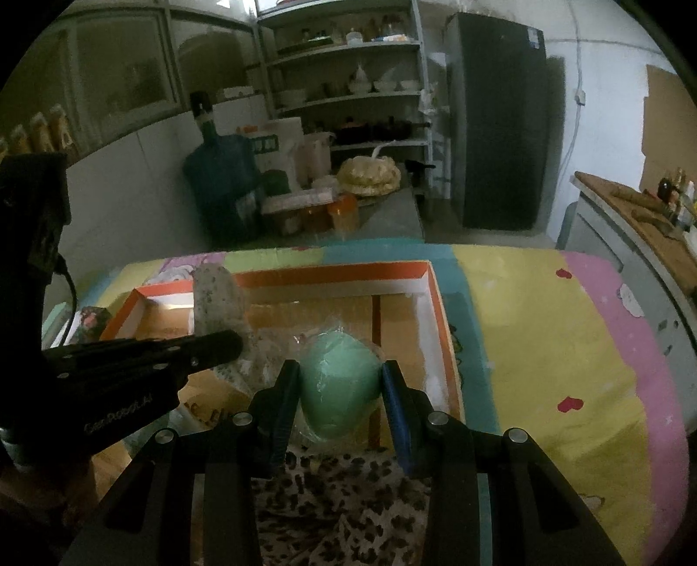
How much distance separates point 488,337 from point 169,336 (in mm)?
267

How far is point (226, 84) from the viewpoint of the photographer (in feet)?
3.464

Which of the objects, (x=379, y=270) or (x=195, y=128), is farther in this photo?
(x=195, y=128)

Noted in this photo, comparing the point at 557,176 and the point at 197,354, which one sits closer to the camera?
the point at 197,354

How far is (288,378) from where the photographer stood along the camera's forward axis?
10.1cm

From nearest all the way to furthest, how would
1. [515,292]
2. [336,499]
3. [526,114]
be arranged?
1. [336,499]
2. [515,292]
3. [526,114]

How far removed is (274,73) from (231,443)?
6.651 ft

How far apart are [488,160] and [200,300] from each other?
1.723 m

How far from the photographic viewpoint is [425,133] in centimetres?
149.1

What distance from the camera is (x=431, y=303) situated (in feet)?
0.574

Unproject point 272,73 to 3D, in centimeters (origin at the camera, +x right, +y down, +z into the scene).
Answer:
(-47.4, -148.6, 127.1)

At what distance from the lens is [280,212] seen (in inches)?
32.97

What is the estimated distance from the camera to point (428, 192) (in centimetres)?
170.4

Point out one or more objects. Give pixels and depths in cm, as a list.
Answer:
- leopard-print fabric (340, 492): 9.0 cm
- colourful cartoon tablecloth (544, 348): 15.0 cm
- shallow orange-rimmed cardboard box (431, 305): 17.4 cm

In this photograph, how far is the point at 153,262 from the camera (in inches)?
13.45

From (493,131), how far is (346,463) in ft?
5.669

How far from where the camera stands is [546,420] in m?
0.114

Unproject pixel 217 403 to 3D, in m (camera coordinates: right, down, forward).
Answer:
(-0.086, 0.072, 0.158)
